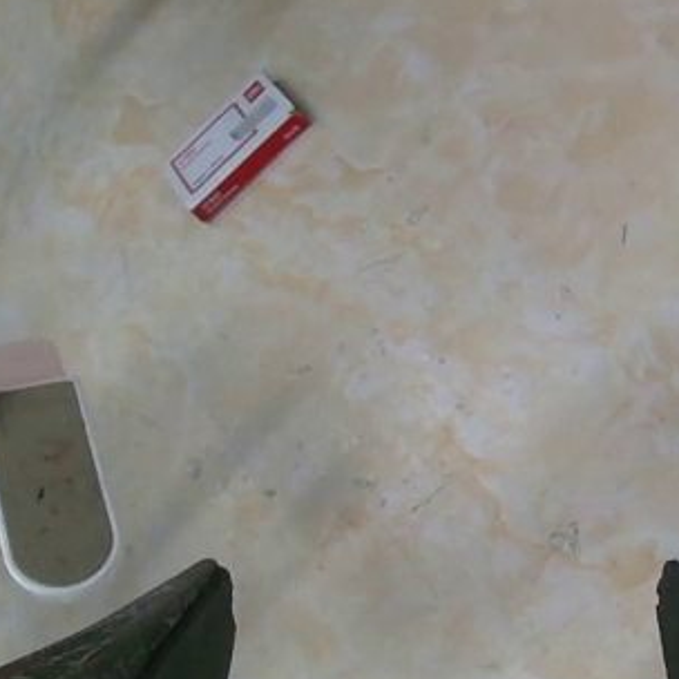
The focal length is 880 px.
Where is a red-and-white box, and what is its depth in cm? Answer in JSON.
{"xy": [257, 123], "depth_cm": 40.0}
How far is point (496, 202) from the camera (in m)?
0.356
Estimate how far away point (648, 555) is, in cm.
29.7
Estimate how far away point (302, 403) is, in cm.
36.7
